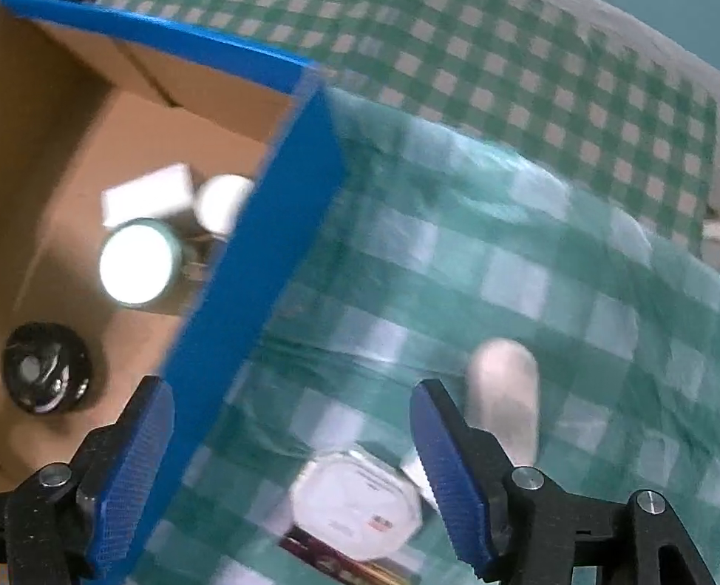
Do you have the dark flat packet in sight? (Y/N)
Y
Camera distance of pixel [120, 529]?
69 millimetres
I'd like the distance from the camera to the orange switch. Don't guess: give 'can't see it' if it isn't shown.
can't see it
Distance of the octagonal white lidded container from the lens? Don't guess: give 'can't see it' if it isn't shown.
215 millimetres
